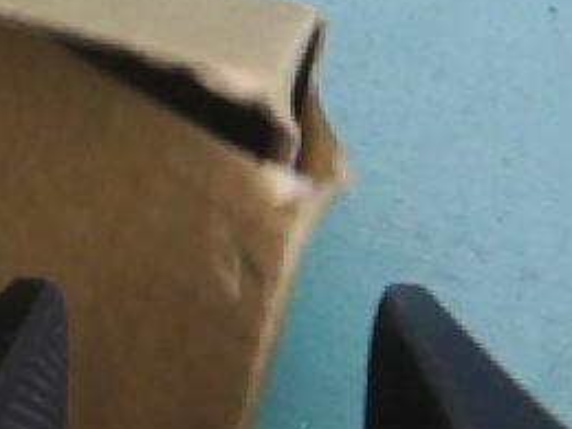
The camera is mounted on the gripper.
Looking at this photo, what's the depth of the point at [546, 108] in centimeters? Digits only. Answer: 28.3
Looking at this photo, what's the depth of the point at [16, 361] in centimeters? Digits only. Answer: 9.8
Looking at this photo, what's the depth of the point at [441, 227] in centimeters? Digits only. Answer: 28.1
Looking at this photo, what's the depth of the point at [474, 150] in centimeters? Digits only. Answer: 28.2
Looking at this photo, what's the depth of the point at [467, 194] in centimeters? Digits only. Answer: 28.1
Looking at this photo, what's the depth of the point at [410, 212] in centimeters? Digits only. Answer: 28.0
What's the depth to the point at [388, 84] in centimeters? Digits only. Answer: 28.1
